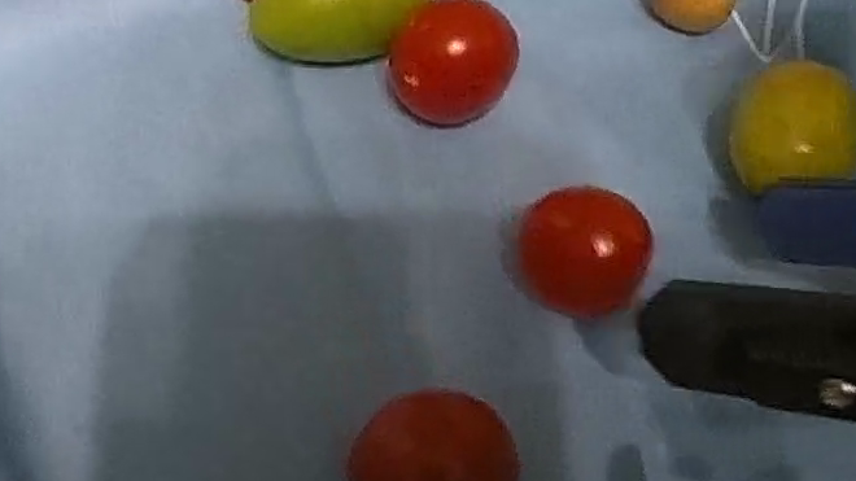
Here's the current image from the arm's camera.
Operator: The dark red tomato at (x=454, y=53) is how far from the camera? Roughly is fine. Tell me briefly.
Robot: It's 173 mm away.
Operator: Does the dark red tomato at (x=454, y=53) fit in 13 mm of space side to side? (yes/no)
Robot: No.
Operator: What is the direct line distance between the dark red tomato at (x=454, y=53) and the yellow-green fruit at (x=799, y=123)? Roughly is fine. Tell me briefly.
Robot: It's about 84 mm.
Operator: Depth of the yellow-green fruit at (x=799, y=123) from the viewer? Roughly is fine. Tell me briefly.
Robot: The yellow-green fruit at (x=799, y=123) sits about 176 mm away.
